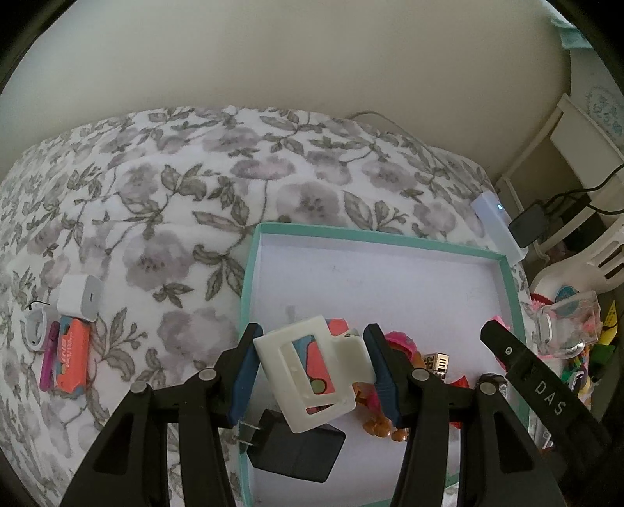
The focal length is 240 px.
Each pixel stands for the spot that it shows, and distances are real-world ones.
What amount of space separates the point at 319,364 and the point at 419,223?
7.71 inches

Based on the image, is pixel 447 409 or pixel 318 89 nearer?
pixel 447 409

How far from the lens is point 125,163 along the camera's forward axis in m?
0.22

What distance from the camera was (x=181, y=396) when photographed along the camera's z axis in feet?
0.20

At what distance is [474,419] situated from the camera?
2.09 inches

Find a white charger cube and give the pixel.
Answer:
(79, 298)

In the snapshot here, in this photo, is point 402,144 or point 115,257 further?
point 402,144

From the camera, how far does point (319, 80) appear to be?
294 millimetres

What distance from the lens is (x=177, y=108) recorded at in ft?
0.96

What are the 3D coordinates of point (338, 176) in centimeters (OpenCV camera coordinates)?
(3.2, -10.5, 26.1)

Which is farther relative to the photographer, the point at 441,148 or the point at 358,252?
the point at 441,148

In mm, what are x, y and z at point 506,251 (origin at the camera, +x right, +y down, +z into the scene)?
(282, -24, 259)

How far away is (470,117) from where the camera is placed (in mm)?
305

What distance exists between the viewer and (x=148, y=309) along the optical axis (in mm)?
167

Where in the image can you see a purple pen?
(48, 358)

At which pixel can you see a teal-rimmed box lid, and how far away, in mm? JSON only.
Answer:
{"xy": [390, 286], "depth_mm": 209}

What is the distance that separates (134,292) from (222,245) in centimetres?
9.4

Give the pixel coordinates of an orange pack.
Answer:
(72, 357)

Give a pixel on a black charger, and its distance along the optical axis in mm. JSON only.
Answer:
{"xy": [296, 448], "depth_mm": 113}

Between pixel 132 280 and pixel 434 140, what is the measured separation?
0.51 metres

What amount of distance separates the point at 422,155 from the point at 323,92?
0.19 m

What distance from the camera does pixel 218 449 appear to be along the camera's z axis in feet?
0.16
